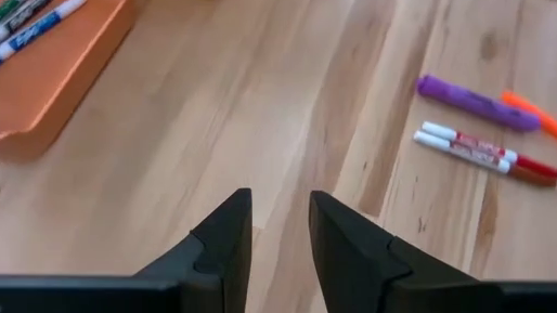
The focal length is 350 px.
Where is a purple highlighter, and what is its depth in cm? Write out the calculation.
Pixel: (434, 88)
Endpoints: (417, 82), (540, 126)
Size in pixels = √((540 − 417)² + (126 − 82)²) = 131 px
Actual size ≈ 12.5 cm
Distance from the camera = focal length × actual size ÷ size in pixels = 350 × 12.5 ÷ 131 = 33.4 cm
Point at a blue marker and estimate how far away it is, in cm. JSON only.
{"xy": [10, 47], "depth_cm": 29.5}
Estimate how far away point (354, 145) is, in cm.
31.8
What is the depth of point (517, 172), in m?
0.33
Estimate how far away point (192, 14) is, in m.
0.34
